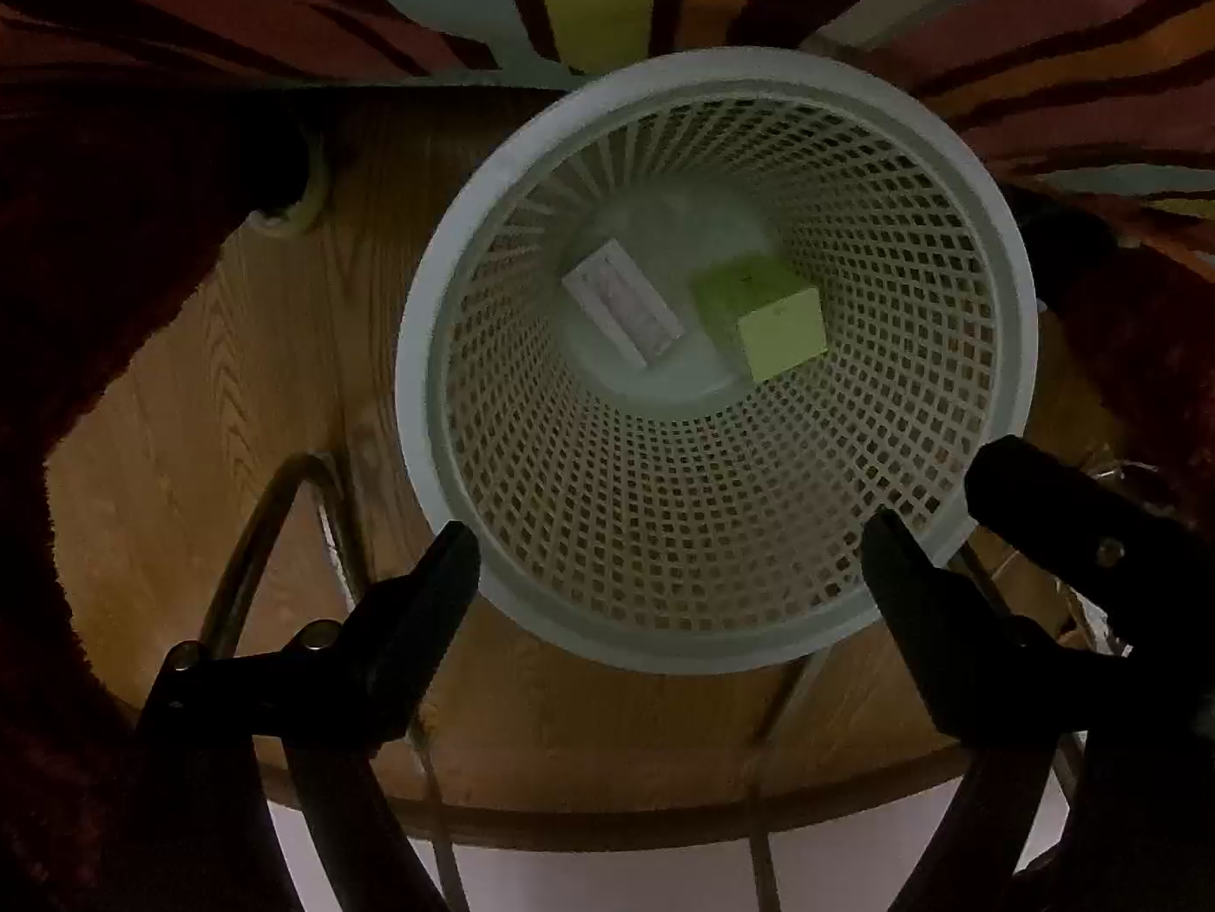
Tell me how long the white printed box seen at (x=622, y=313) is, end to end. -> 9.0 centimetres
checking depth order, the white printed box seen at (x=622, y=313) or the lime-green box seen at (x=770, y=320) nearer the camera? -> The lime-green box
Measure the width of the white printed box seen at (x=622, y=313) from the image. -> 4.8 centimetres
